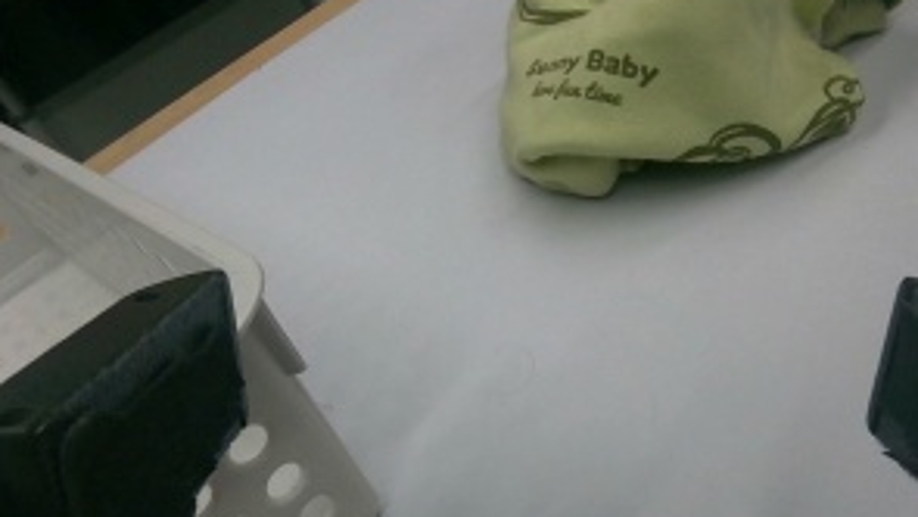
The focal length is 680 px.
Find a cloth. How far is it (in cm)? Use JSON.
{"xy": [689, 60], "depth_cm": 20.2}
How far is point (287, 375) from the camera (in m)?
0.137
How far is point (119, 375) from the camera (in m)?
0.068
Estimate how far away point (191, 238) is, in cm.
13.8
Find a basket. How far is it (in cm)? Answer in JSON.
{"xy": [300, 468], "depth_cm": 14.9}
